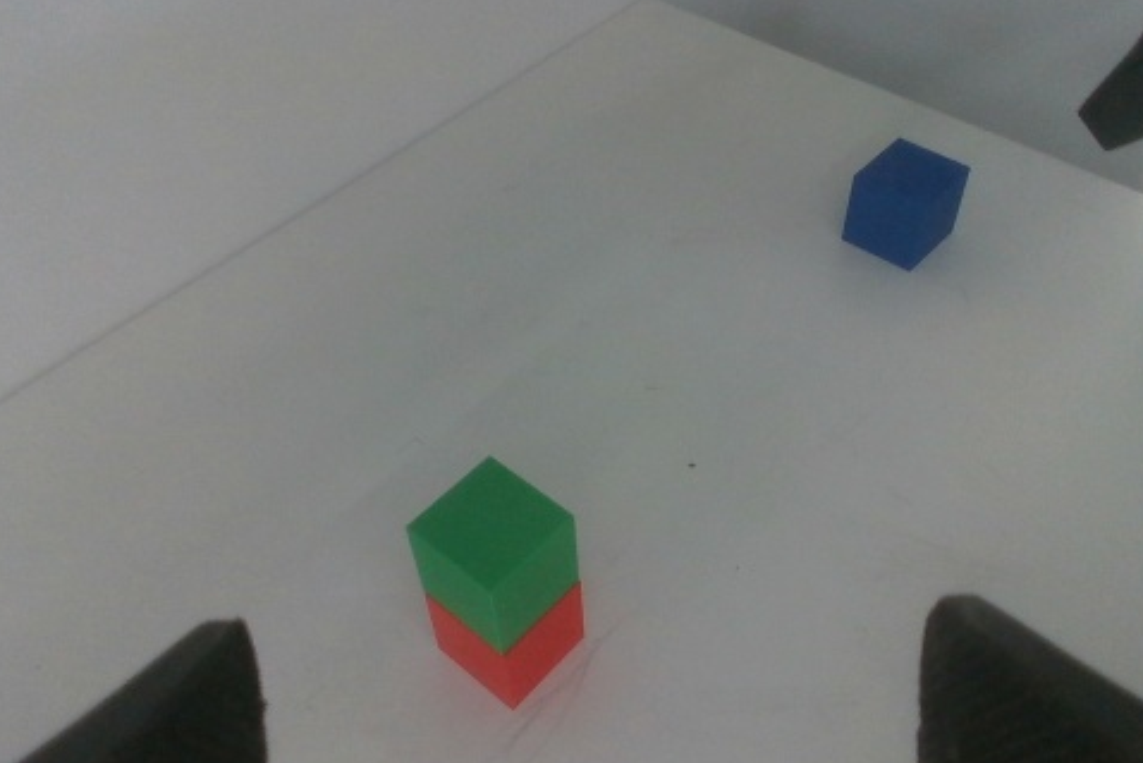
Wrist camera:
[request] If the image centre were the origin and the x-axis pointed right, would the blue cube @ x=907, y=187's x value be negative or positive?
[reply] Positive
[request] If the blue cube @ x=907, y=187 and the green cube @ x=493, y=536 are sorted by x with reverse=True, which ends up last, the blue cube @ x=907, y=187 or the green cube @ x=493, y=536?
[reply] The green cube
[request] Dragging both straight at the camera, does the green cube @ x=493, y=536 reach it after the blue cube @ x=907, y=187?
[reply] No
